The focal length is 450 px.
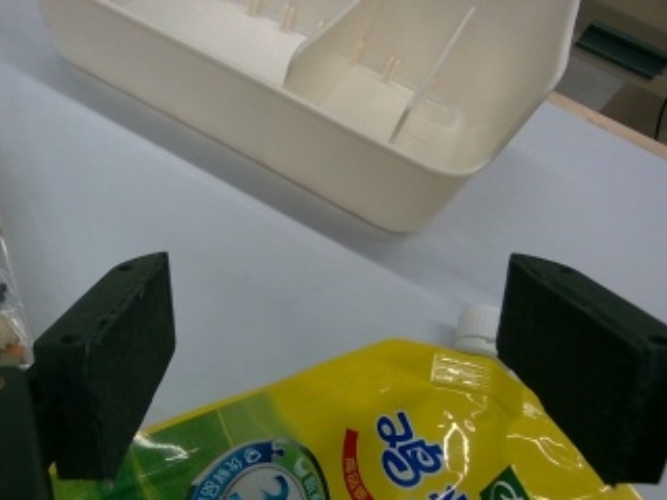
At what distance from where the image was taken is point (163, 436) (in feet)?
0.387

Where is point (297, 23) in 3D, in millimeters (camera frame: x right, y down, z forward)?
(-24, -146, 290)

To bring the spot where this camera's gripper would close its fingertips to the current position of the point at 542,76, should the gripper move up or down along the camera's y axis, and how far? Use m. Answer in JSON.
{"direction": "up", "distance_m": 0.070}

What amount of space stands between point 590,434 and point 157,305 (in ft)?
0.257

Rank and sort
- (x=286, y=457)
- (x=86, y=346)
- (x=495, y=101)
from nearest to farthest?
(x=86, y=346) → (x=286, y=457) → (x=495, y=101)

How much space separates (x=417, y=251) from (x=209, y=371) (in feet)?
0.366

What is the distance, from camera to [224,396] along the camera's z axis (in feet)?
0.486

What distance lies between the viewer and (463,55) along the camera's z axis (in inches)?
10.51

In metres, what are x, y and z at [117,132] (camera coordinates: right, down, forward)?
(-0.101, -0.055, 0.204)

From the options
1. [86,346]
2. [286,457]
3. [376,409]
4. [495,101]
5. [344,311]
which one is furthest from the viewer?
[495,101]

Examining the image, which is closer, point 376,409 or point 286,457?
point 286,457

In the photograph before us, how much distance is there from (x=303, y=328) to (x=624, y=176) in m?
0.262

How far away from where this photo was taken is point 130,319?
0.238 ft

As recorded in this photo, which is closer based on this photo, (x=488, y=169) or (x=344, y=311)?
(x=344, y=311)

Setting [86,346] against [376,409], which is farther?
[376,409]

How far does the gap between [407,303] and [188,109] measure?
13.0 cm

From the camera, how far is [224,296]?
0.558 feet

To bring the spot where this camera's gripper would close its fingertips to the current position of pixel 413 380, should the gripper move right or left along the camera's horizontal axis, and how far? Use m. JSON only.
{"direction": "right", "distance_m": 0.028}

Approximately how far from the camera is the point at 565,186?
0.287 meters

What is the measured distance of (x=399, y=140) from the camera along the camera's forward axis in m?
0.261

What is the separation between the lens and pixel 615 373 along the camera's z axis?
72mm

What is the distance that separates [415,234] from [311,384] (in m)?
0.103

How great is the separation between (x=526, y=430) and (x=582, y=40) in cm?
131.2

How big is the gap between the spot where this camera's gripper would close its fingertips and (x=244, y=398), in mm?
52

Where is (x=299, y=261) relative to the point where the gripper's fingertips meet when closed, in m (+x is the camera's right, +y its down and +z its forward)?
(-0.014, -0.002, 0.079)

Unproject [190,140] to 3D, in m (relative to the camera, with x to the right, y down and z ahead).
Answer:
(-0.069, -0.053, 0.214)

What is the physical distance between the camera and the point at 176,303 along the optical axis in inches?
6.39
